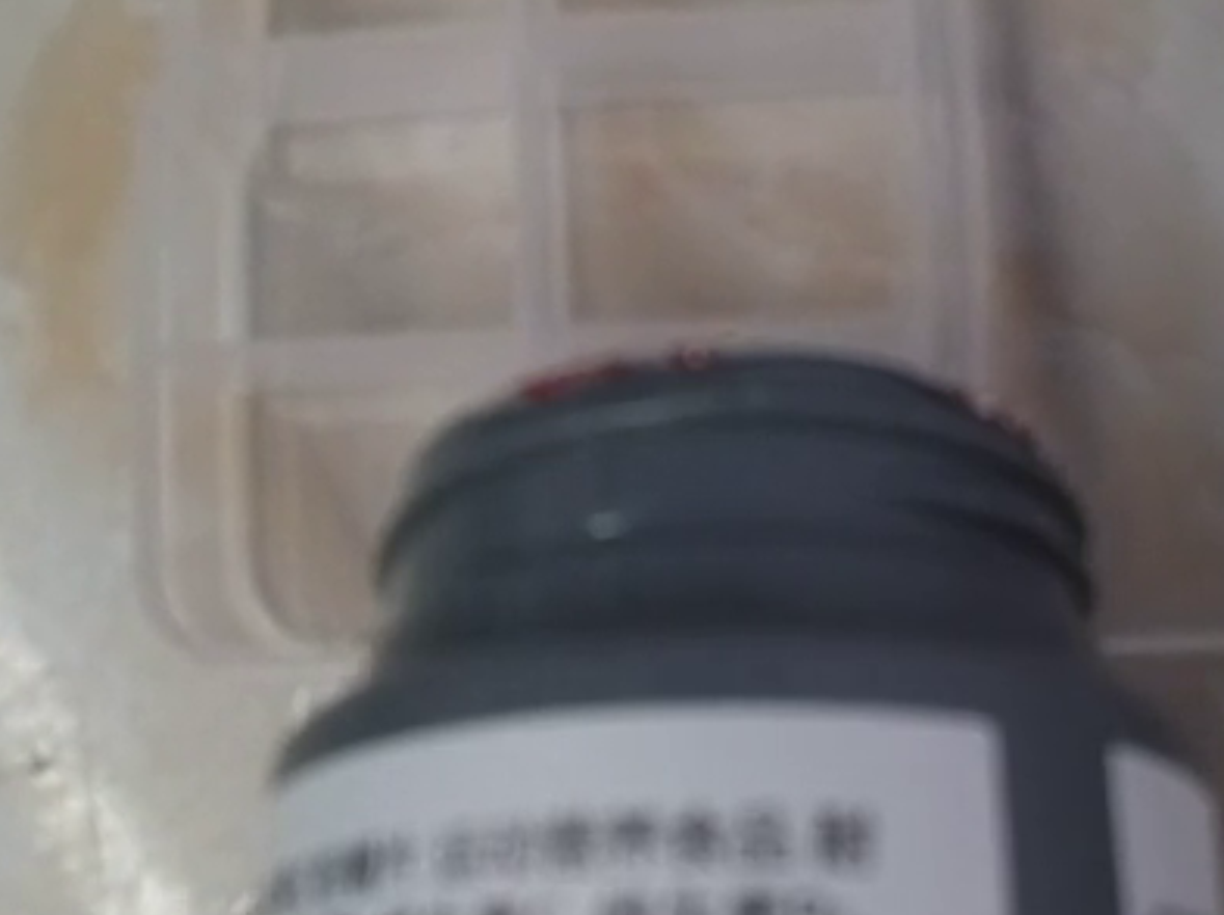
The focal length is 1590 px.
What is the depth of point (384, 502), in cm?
14.2
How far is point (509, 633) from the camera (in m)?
0.07
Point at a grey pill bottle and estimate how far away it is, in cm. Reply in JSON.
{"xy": [742, 900], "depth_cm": 6.0}
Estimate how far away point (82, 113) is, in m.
0.15
